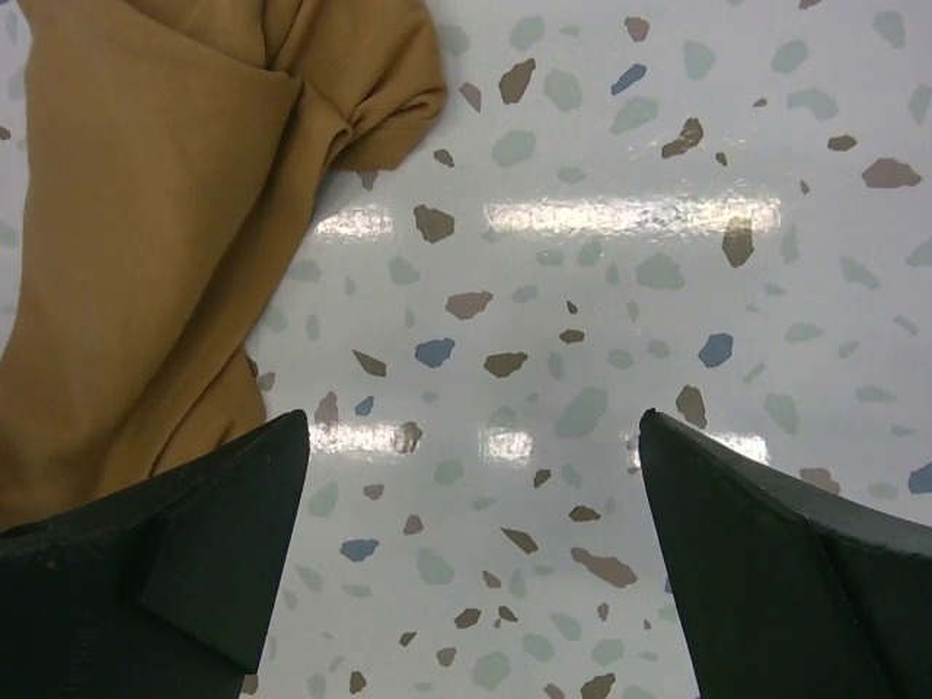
right of the claw: the tan cloth at (190,120)?
No

Moving forward 180 millimetres along where it's aimed, does the hand stay short of the tan cloth at (190,120)?
No

